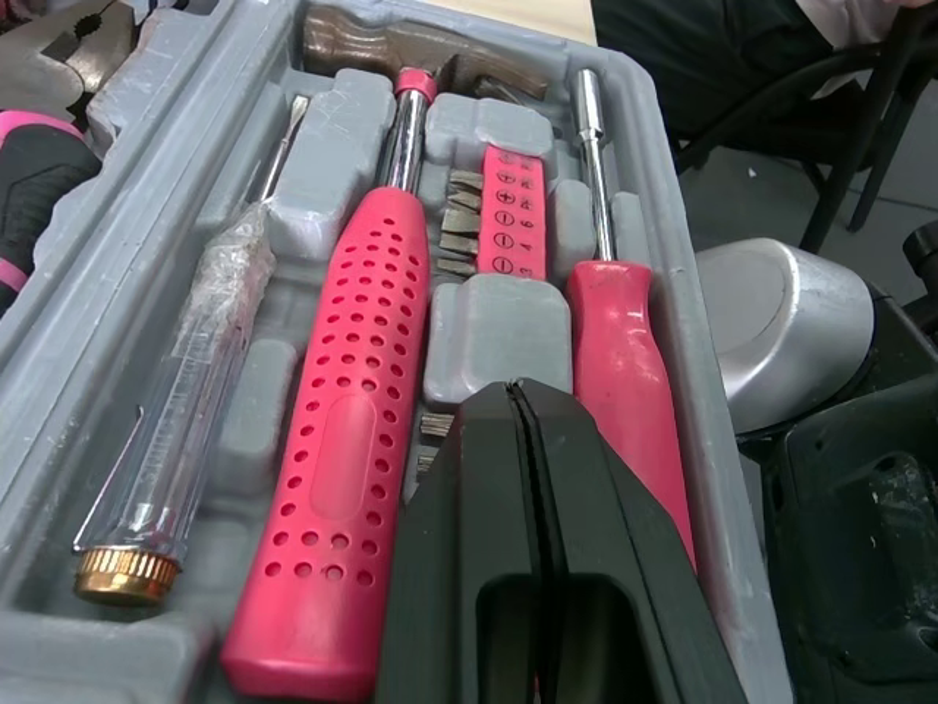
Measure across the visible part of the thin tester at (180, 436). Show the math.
Actual span ≈ 6.8 cm
Opposite edges: (106, 602), (267, 245)
Apparent span = √((267 - 106)² + (602 - 245)²) = 392 px
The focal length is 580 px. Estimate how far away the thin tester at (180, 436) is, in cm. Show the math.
Depth = focal length · actual span / apparent span = 580 · 6.8 / 392 = 10.1 cm
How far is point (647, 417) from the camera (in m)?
0.106
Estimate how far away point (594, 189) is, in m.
0.154
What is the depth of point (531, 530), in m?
0.062
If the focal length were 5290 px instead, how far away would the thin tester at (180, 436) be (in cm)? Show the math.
Depth = focal length · actual span / apparent span = 5290 · 6.8 / 392 = 91.8 cm
